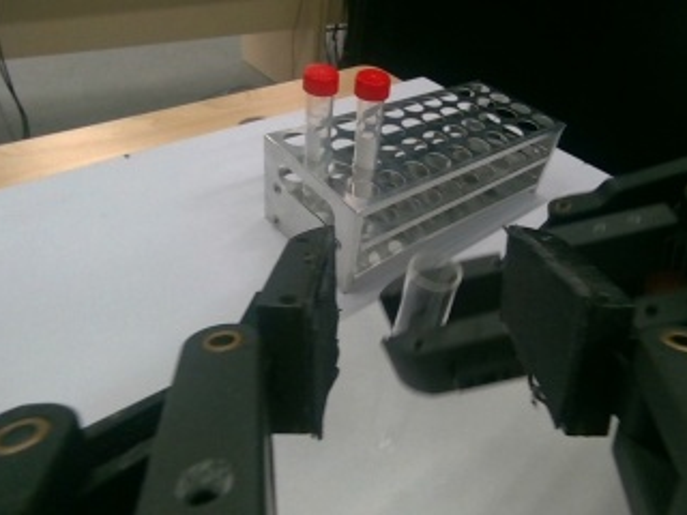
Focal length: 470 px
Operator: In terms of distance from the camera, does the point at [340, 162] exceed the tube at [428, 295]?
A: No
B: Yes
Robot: B
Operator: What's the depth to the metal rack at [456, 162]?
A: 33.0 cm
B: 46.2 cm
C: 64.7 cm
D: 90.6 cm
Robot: A
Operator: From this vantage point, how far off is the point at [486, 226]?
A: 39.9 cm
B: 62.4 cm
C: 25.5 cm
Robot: A
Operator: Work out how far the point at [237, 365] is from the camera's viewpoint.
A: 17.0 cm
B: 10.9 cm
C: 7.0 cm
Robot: C
